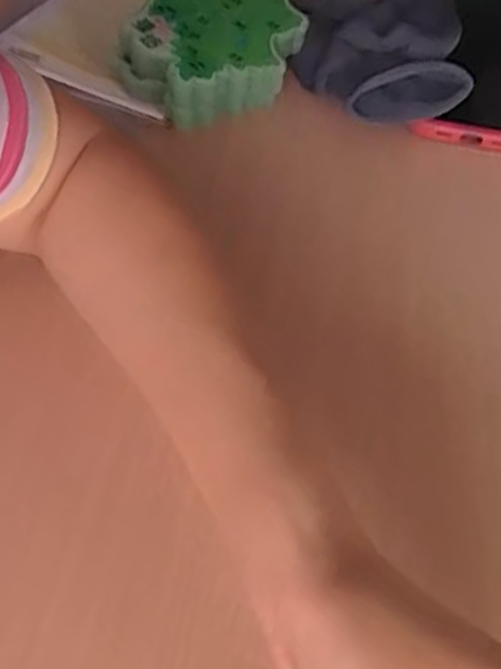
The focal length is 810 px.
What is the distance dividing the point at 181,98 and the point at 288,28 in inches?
3.23

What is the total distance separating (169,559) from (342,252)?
0.723 ft

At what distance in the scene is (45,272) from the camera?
0.359 m

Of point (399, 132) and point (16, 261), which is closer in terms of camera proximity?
point (16, 261)

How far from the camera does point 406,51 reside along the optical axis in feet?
1.548

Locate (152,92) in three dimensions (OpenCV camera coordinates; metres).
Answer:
(-0.057, -0.142, 0.469)

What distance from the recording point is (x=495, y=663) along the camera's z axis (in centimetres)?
20.0

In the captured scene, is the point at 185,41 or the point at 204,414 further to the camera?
the point at 185,41

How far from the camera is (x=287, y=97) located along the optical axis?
487 mm

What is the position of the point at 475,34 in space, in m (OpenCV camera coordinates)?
(0.162, -0.217, 0.593)

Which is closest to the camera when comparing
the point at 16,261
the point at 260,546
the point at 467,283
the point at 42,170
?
the point at 260,546

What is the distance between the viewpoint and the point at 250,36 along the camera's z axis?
0.466 metres

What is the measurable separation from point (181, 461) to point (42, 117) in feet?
0.470

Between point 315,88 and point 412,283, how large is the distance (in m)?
0.137

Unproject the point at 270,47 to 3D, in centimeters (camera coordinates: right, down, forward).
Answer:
(1.1, -16.6, 46.9)

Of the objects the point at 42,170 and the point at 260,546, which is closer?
the point at 260,546

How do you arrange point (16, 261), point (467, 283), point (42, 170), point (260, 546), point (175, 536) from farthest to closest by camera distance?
point (467, 283)
point (16, 261)
point (42, 170)
point (175, 536)
point (260, 546)

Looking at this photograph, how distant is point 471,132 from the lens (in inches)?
17.90

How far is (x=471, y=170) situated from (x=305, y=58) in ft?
0.426

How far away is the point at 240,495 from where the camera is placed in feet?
0.851

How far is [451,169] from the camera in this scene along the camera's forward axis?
449 mm

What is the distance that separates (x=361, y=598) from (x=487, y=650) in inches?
1.23

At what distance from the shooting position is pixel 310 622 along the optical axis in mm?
205
